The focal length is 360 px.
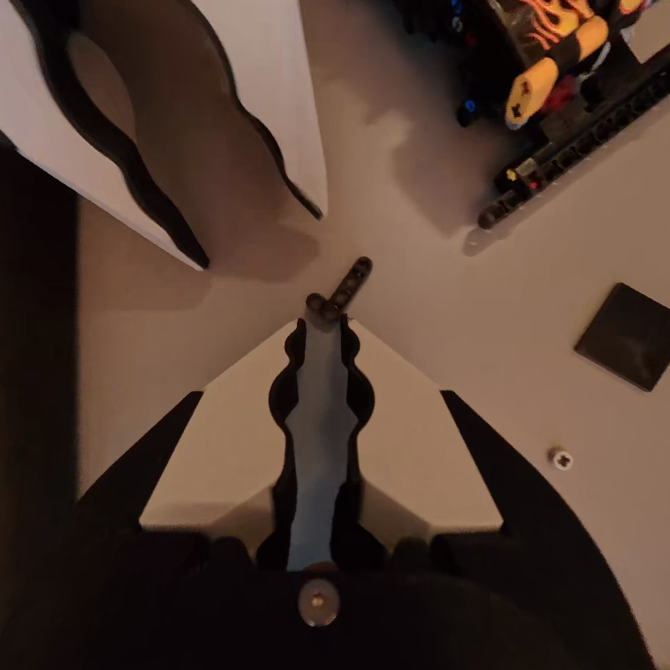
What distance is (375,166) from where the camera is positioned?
0.161 m

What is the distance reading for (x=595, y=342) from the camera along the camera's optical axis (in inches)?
5.86

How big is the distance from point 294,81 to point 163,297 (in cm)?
10.6

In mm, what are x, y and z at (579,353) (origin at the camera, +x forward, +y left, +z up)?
(151, -100, -8)

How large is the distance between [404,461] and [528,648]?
35 mm

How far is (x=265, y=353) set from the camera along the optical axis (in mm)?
108

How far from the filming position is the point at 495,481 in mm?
71

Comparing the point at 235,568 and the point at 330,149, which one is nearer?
the point at 235,568

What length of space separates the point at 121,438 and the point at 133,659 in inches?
5.47

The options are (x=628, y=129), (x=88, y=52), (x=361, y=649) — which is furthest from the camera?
(x=628, y=129)

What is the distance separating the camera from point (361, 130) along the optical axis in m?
0.163

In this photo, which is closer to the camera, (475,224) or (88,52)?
(88,52)

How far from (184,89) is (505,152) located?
0.147 m

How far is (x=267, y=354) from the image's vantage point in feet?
0.351

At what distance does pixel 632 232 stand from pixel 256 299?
159 mm

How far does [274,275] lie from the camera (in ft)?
0.527

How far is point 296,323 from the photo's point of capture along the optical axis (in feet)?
0.412

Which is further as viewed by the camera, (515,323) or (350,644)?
(515,323)

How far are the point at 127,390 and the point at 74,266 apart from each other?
0.063 m

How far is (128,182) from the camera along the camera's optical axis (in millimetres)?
111

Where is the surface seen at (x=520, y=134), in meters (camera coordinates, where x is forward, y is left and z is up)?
(0.159, -0.078, 0.084)

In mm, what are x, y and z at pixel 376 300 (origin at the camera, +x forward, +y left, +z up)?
(157, -18, 15)

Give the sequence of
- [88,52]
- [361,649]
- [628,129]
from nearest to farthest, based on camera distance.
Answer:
[361,649]
[88,52]
[628,129]
